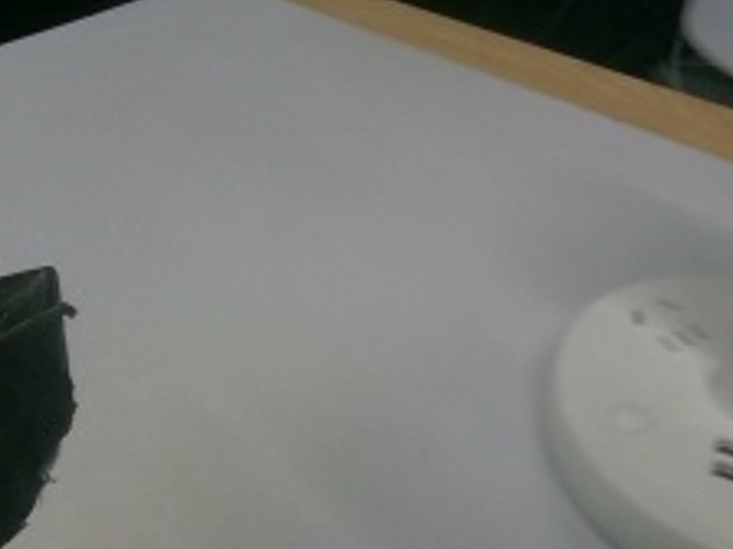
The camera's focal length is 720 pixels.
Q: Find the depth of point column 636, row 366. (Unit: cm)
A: 23.4 centimeters
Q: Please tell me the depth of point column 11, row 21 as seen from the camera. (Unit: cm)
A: 70.8 centimeters
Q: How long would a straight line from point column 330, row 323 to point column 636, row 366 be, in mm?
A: 118 millimeters
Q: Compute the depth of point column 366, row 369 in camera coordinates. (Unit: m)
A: 0.274 meters
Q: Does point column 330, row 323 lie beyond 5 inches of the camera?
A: yes
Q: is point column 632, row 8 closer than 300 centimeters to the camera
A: yes
